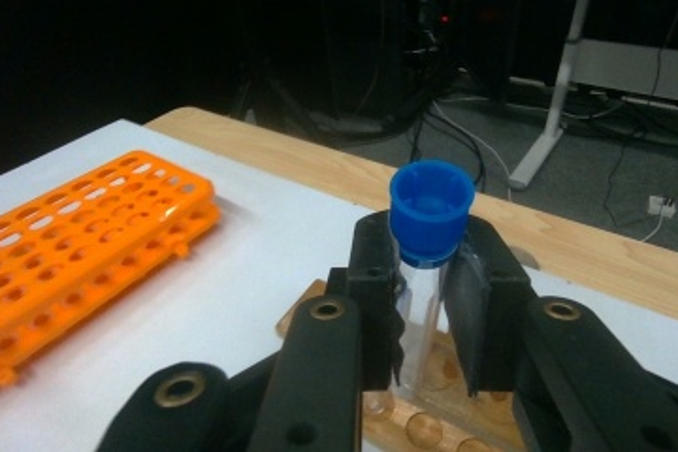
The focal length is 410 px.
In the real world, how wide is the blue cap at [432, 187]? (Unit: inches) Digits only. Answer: 0.6
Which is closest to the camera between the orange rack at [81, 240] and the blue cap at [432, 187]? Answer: blue cap
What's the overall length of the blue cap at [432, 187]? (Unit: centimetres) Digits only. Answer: 2.1
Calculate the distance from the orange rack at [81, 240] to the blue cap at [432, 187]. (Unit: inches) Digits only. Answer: 12.9
